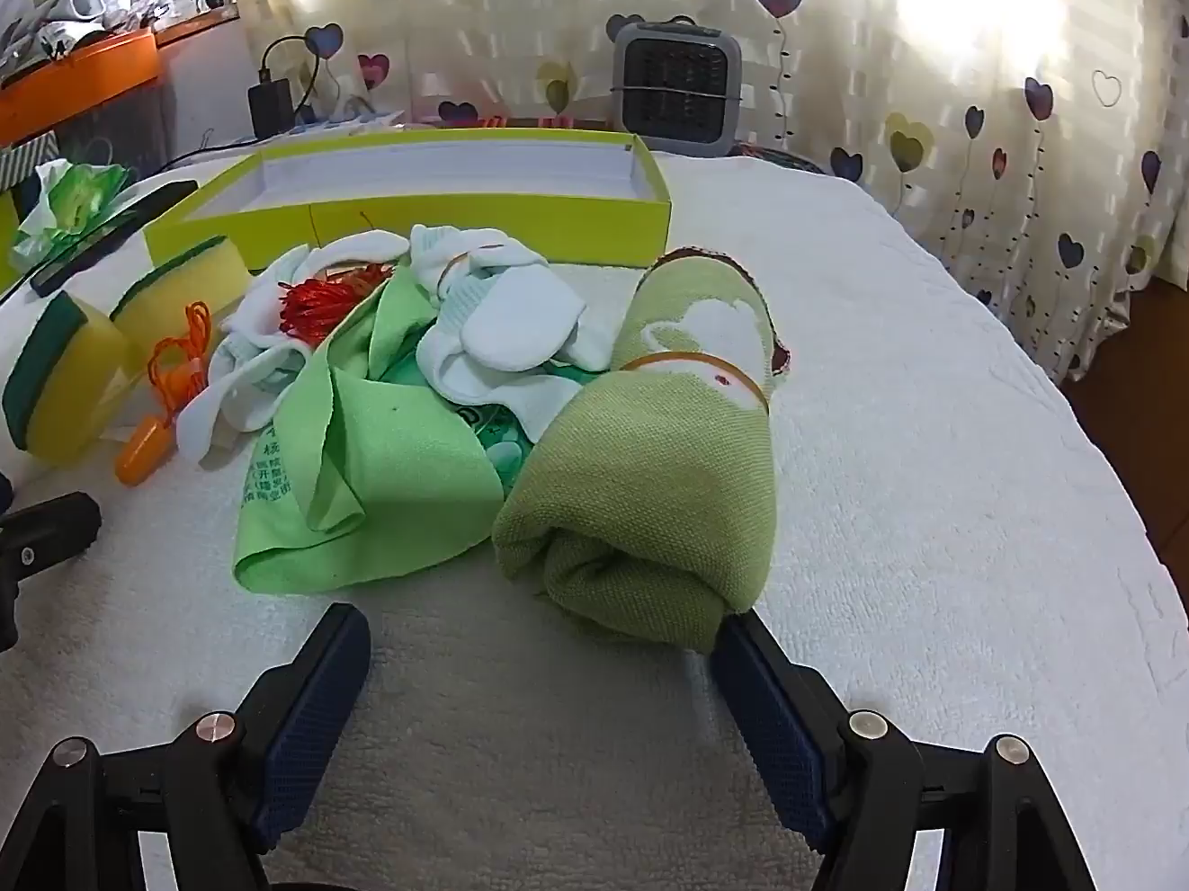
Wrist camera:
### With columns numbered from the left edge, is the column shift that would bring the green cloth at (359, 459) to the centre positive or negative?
positive

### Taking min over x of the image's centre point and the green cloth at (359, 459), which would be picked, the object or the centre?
the object

